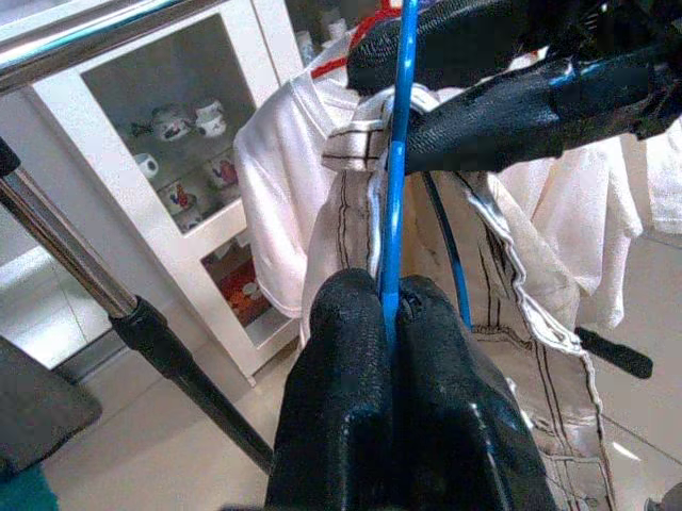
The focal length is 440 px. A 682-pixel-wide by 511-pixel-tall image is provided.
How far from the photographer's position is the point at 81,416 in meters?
1.015

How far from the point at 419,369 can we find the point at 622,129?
0.104 m

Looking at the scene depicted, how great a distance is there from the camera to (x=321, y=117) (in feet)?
1.395

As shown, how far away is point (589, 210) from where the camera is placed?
0.437 meters

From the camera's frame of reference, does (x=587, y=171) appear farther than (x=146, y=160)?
No

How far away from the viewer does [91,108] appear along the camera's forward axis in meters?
0.632

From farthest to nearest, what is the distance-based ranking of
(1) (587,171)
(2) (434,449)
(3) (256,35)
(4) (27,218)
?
(3) (256,35), (1) (587,171), (4) (27,218), (2) (434,449)

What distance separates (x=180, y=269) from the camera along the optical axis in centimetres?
81.3

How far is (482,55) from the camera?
13.1cm

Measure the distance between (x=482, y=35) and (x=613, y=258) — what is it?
0.431 metres

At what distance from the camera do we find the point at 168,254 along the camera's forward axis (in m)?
0.789

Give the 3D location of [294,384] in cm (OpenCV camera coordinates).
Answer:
(-0.8, 2.1, 6.9)

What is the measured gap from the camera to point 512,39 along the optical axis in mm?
130

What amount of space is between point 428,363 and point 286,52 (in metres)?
0.850

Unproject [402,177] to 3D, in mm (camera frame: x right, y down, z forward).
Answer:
(12, -16, 87)

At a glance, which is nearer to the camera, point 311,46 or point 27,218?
point 27,218

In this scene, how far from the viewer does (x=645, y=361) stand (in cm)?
90.8

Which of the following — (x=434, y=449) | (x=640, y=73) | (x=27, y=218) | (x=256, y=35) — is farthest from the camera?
(x=256, y=35)

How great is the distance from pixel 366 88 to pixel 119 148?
26.72 inches

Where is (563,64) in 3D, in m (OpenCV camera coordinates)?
(0.057, -0.050, 0.112)

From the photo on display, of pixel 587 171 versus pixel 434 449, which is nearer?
pixel 434 449

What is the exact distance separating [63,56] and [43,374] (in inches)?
37.23

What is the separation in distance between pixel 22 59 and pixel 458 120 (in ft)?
0.717
